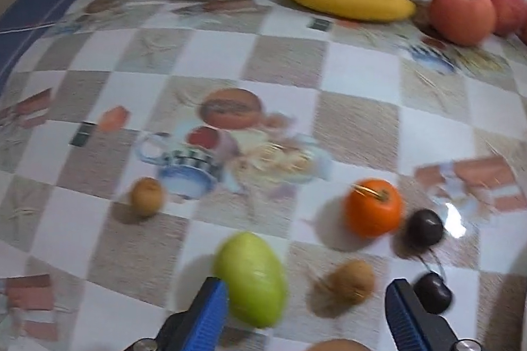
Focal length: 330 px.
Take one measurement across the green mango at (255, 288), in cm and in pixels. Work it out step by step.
Actual size ≈ 5.2 cm
Opposite edges: (232, 236), (273, 326)
Size in the image = √((273 - 232)² + (326 - 236)²) = 99 px
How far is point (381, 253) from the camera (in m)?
0.200
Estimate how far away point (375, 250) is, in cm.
20.0
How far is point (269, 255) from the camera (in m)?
0.168
